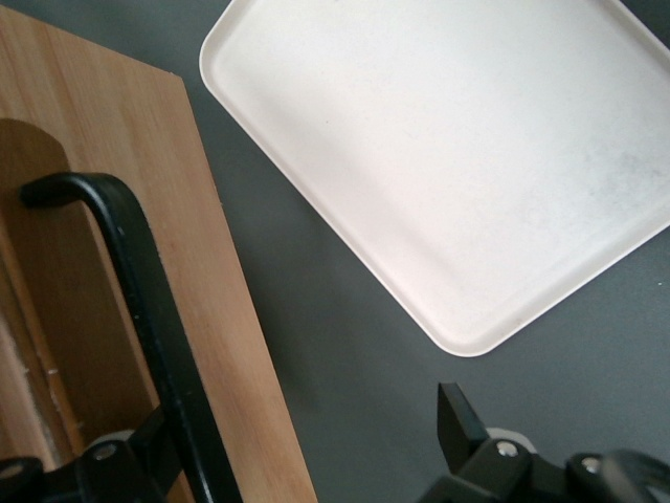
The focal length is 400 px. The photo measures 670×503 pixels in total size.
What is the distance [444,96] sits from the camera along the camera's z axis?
33.2cm

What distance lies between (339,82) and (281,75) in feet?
0.186

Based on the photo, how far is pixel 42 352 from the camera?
0.122 metres

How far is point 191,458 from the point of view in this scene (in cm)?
10.8

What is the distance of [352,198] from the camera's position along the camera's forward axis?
14.53 inches

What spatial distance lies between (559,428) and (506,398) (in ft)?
0.166

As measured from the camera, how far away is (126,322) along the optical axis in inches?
5.97

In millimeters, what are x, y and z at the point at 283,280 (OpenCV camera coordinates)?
(-57, 29, 408)

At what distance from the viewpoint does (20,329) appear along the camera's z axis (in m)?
0.120

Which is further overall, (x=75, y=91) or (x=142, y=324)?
(x=75, y=91)

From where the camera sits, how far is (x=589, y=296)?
0.328 metres

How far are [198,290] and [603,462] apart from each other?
0.173m

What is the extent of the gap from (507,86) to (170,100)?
0.818ft

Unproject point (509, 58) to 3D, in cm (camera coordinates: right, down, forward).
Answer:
(13.2, -15.1, 31.3)

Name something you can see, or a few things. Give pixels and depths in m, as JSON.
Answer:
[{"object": "handle bar", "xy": [148, 314], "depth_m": 0.108}]

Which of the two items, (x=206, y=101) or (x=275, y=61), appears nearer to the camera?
(x=275, y=61)

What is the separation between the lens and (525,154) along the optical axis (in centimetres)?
32.2

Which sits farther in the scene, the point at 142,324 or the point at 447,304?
the point at 447,304
